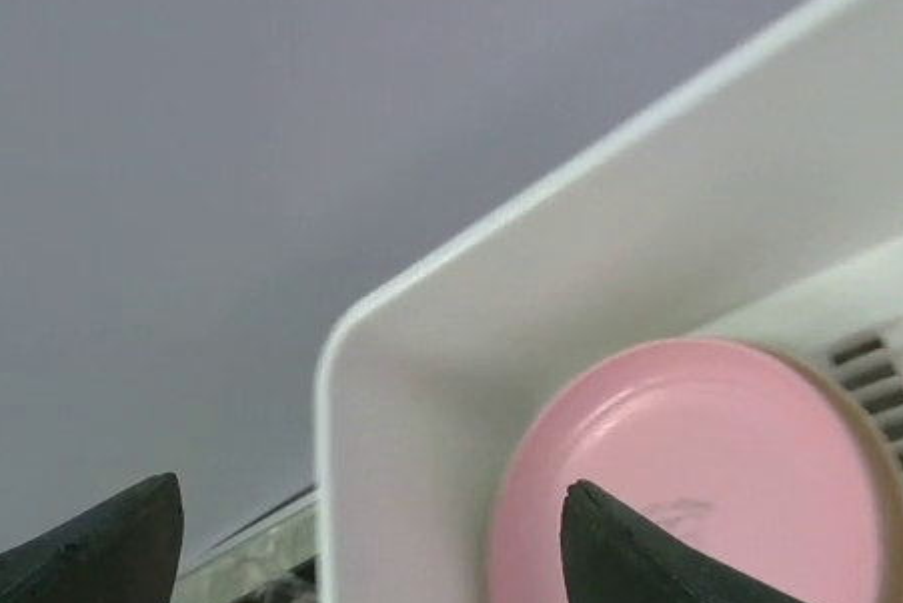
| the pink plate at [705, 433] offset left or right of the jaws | 15.1 cm to the right |
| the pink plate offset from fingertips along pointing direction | 14.4 cm |
